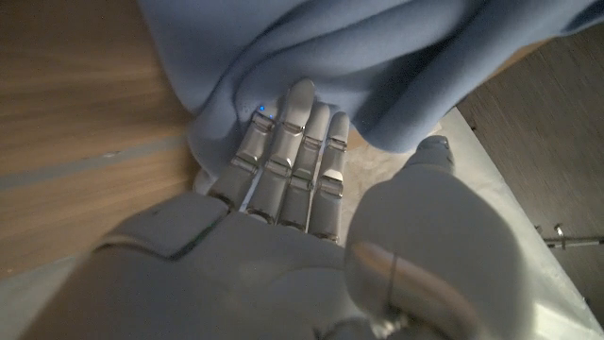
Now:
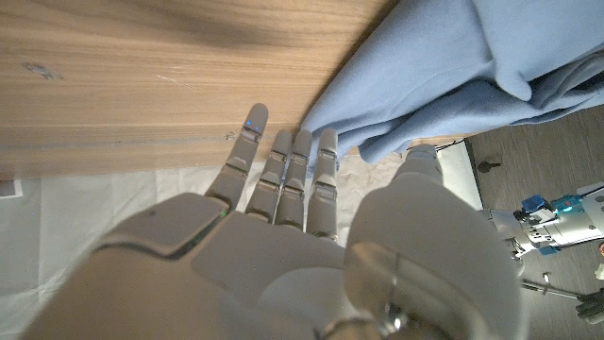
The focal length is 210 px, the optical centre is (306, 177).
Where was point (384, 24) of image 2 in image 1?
out of view
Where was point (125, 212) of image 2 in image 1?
out of view
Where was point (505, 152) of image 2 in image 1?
[476, 114]
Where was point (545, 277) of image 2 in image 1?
[558, 230]
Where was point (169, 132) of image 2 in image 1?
out of view
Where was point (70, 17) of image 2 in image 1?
out of view
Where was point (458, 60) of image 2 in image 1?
out of view
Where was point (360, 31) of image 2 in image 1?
out of view
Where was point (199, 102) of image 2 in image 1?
out of view
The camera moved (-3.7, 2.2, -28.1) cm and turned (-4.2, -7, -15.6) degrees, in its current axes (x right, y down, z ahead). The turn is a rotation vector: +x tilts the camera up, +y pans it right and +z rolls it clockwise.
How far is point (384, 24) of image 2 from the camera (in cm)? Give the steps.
In image 1: out of view, so can't triangulate
Depth by eye ≈ 18.2 cm
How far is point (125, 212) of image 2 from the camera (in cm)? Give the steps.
In image 1: out of view, so can't triangulate
Depth by eye ≈ 57.9 cm
